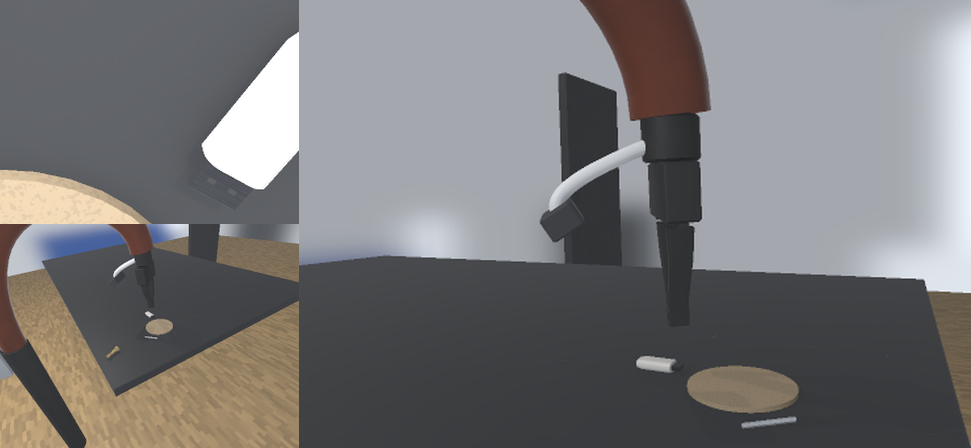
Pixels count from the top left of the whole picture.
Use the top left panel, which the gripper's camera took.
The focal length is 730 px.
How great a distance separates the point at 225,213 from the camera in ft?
0.614

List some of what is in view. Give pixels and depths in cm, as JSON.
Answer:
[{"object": "plug", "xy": [276, 115], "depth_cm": 16.1}]

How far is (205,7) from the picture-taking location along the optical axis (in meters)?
0.159

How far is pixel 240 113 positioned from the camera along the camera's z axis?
0.163 meters

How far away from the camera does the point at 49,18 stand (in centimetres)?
15.8

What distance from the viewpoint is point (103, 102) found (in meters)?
0.169

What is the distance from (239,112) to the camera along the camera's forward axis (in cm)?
16.4
